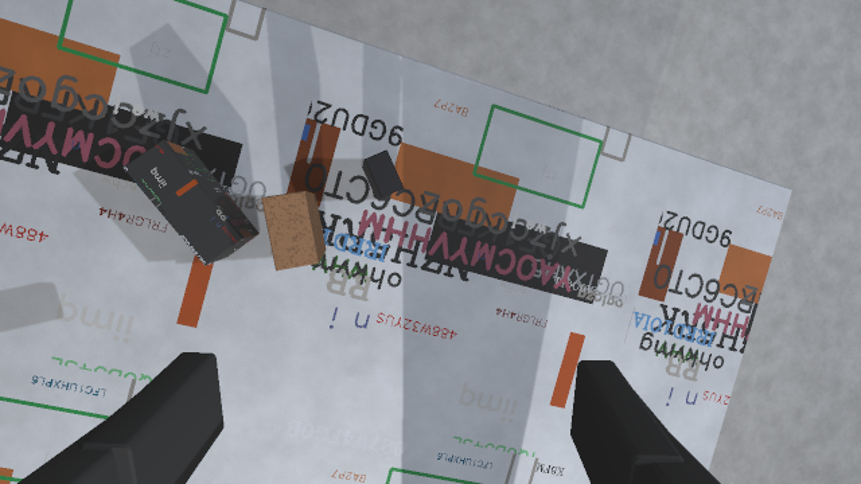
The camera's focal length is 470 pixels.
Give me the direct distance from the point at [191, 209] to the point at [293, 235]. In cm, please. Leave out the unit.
8.0

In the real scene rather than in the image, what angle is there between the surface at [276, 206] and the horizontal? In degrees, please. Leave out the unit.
0

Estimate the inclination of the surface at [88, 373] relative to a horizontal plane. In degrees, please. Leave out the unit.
0

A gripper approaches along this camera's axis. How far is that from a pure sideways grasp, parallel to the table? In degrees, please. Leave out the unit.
80

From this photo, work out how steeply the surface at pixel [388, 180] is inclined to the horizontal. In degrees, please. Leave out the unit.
0

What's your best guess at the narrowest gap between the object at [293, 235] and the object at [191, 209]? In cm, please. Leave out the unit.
2.3

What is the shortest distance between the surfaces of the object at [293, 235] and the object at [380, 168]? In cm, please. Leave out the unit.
4.4

